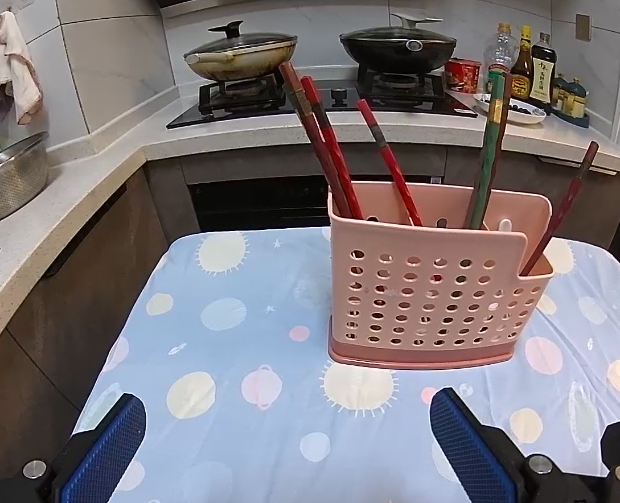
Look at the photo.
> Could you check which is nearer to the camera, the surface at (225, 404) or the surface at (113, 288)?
the surface at (225, 404)
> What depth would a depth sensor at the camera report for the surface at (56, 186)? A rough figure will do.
60 centimeters
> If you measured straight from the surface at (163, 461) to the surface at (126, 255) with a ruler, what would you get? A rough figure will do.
55 centimeters
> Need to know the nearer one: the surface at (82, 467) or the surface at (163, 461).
the surface at (82, 467)
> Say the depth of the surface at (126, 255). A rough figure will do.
68 centimeters
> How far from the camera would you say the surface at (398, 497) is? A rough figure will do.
20 centimeters
